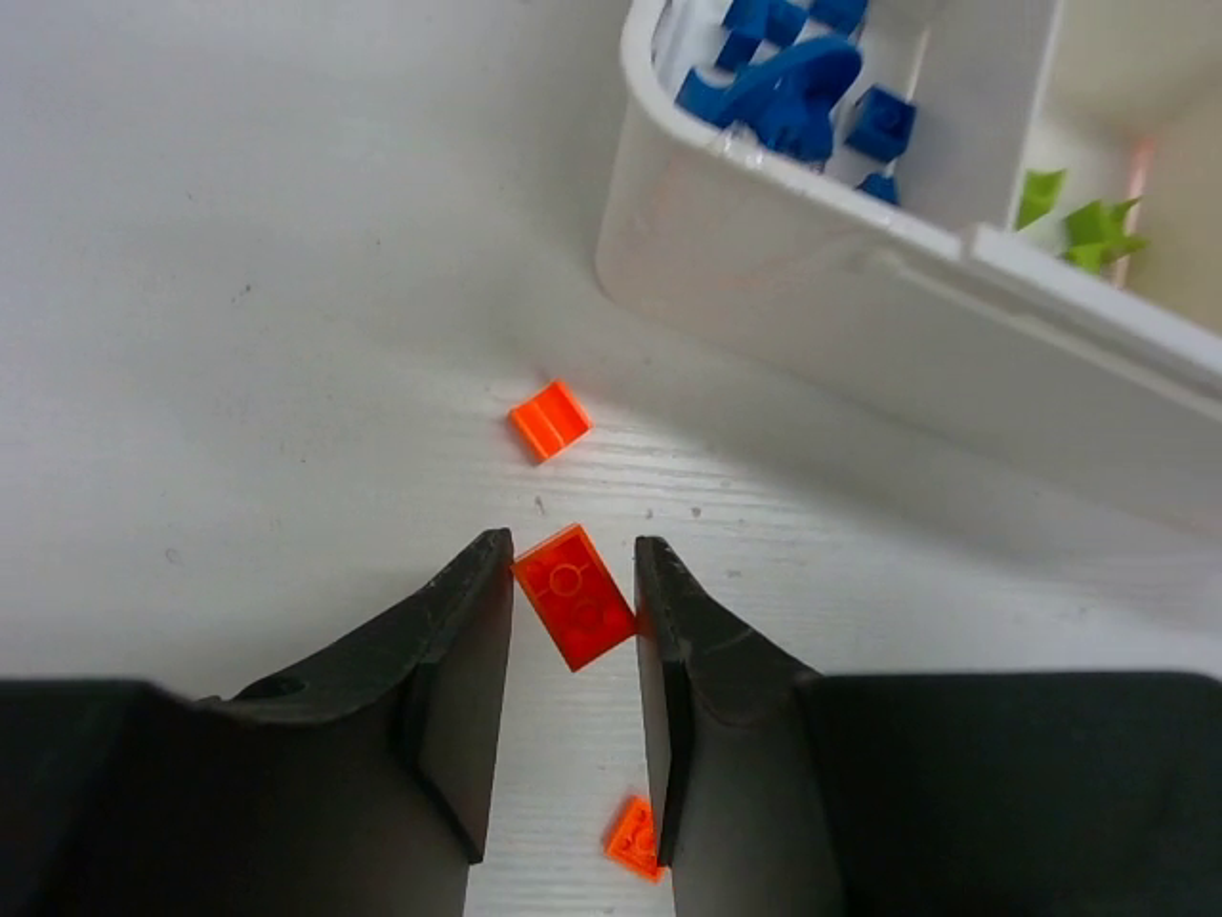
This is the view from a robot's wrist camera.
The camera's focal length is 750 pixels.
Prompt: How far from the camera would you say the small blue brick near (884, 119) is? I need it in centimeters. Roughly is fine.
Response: about 22 centimeters

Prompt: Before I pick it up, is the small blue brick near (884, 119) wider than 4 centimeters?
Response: nope

